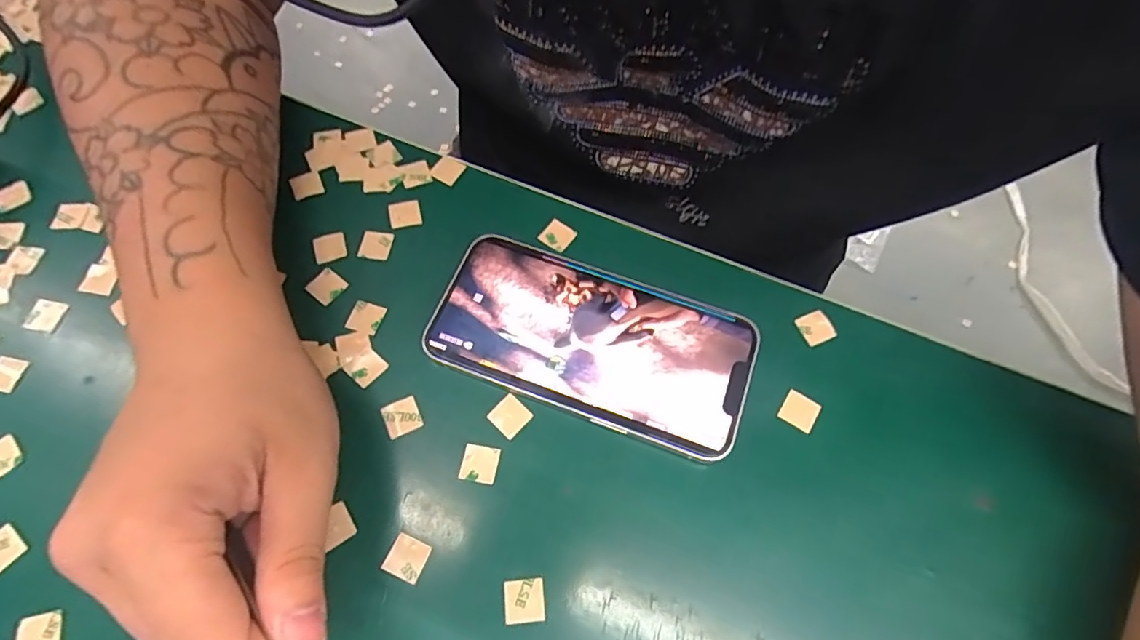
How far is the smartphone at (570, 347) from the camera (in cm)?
26.1
